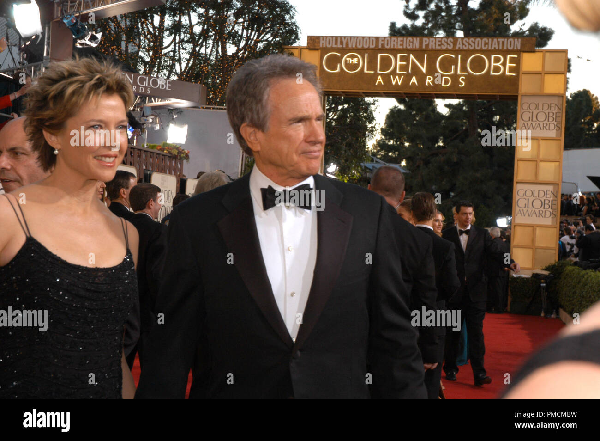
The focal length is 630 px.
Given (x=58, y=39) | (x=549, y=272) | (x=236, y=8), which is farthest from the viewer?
(x=236, y=8)

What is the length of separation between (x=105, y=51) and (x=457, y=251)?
2131 centimetres

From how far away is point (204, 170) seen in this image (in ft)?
66.7

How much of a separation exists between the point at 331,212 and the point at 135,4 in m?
8.14

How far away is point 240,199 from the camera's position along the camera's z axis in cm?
227

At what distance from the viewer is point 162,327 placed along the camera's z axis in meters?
2.12

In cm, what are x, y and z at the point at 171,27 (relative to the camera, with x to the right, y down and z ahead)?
(-527, -788, 2583)

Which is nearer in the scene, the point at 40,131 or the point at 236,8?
the point at 40,131

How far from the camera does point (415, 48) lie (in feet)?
45.4

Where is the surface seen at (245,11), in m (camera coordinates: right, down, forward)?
(-2.30, -8.79, 26.58)

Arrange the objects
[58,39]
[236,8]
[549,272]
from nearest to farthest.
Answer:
1. [58,39]
2. [549,272]
3. [236,8]

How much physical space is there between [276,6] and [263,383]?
87.0 ft

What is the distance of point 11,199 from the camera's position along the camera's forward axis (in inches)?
84.2

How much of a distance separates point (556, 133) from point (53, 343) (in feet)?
44.0

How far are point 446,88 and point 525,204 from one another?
10.0 ft

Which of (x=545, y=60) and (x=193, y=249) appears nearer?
(x=193, y=249)

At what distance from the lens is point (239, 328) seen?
6.80ft

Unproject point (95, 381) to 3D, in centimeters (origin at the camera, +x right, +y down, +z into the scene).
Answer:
(-71, 56, 221)

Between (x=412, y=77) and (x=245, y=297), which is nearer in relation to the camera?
(x=245, y=297)

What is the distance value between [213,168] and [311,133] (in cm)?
1810

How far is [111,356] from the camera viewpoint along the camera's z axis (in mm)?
2277

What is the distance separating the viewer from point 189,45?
25.9 m

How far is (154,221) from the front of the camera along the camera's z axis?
5.40 meters
